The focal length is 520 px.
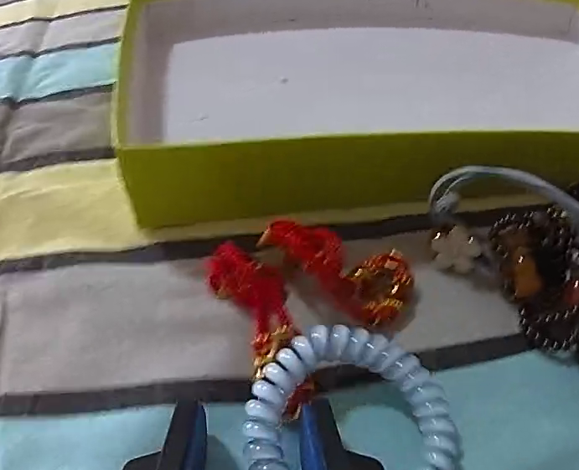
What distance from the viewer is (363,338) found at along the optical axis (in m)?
0.13

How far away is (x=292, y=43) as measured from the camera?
25.1cm

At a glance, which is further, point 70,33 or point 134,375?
point 70,33

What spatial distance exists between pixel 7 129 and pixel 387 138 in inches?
6.42

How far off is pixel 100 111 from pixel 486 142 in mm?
159

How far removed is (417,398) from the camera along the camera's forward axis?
12.8cm

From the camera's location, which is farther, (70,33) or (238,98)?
(70,33)

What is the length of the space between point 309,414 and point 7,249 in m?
0.12

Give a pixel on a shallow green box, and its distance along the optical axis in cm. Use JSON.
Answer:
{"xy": [346, 182], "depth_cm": 16.7}

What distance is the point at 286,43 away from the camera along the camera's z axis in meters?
0.25

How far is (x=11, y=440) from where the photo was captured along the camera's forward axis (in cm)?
11.7

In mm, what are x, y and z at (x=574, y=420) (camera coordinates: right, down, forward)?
(86, 52, 129)

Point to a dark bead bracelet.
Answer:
[547, 282]

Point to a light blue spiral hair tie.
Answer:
(371, 358)

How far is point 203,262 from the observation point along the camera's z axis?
0.16 metres

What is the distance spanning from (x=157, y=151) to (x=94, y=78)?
4.59 inches

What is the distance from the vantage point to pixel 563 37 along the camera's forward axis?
29.1cm

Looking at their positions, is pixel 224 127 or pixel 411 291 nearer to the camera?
pixel 411 291

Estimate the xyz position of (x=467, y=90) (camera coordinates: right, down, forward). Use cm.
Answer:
(8.7, -7.1, 23.3)

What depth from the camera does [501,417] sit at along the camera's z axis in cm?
13.0
